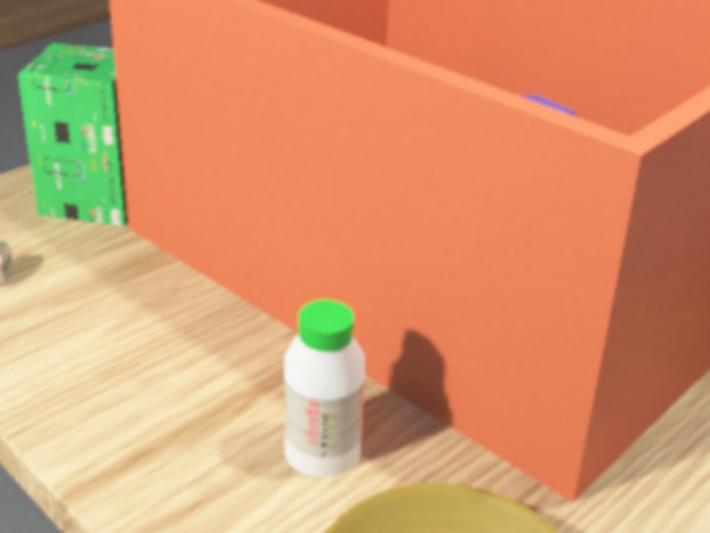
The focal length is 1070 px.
depth reading for pixel x=392, y=378: 68.1 centimetres.
lens-to-bottle at x=324, y=392 distance: 58.7 centimetres.
sensor-to-box at x=75, y=134 distance: 79.3 centimetres.
pixel x=267, y=243 observed depth: 71.3 centimetres.
depth of pixel x=665, y=437: 66.2 centimetres.
depth to pixel x=455, y=112: 55.5 centimetres.
pixel x=411, y=527 range from camera: 58.0 centimetres.
